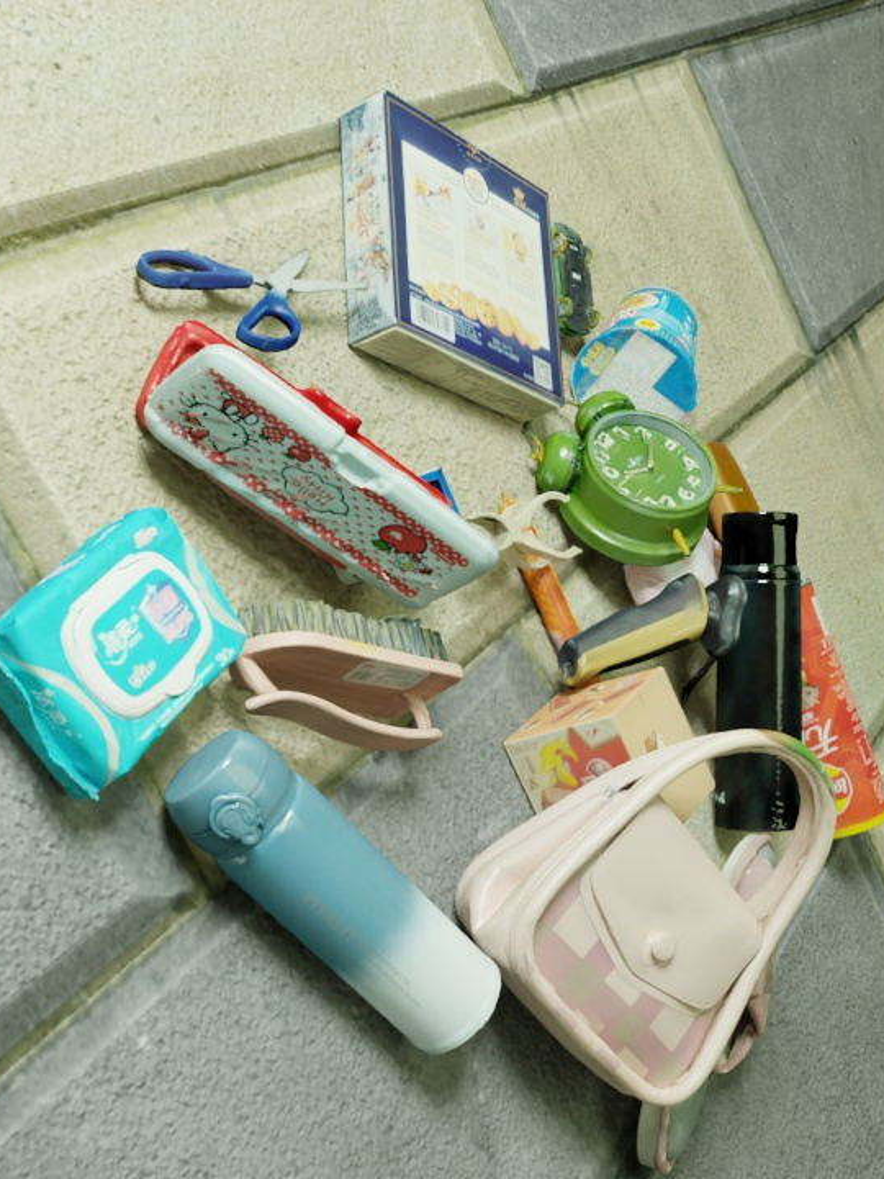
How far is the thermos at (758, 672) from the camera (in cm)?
117.1
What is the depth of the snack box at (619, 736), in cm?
99.8
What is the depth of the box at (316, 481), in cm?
83.7
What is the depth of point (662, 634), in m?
1.035
